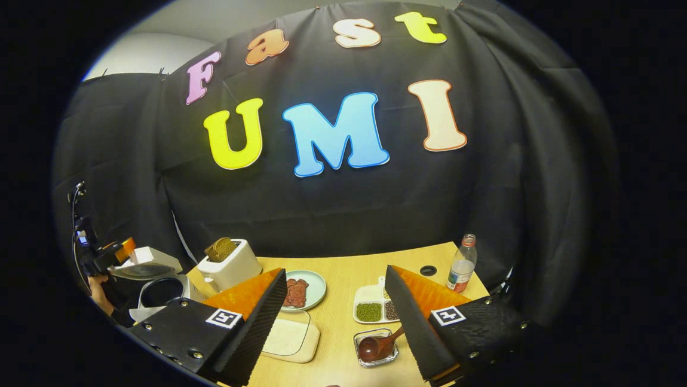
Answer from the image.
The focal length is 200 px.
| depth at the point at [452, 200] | 0.642 meters |
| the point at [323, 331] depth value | 0.367 meters |
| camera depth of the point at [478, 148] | 0.570 meters |
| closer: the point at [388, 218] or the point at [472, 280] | the point at [472, 280] |
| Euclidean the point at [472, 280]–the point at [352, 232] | 0.482 meters |
